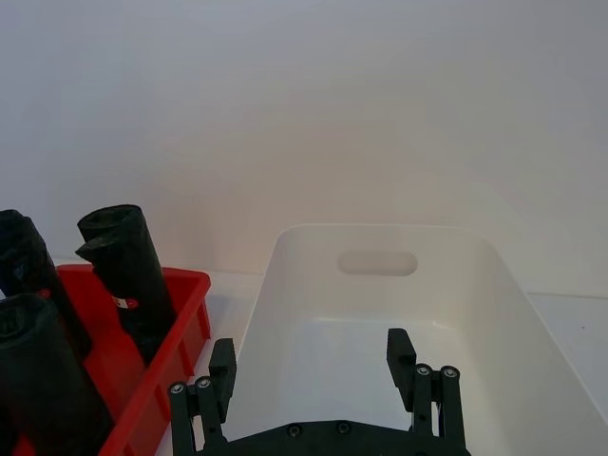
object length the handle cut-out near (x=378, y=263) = 7.7 cm
